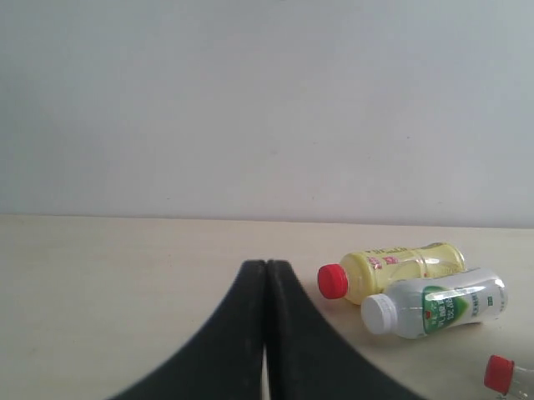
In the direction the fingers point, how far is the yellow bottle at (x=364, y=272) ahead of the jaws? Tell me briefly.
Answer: Estimated 31.9 centimetres.
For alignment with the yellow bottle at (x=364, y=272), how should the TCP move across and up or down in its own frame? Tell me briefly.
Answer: Shift 11.6 centimetres to the right and 20.1 centimetres down.
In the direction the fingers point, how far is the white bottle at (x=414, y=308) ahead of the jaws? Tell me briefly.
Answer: Estimated 26.0 centimetres.
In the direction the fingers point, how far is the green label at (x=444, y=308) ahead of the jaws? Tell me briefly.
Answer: Estimated 26.9 centimetres.
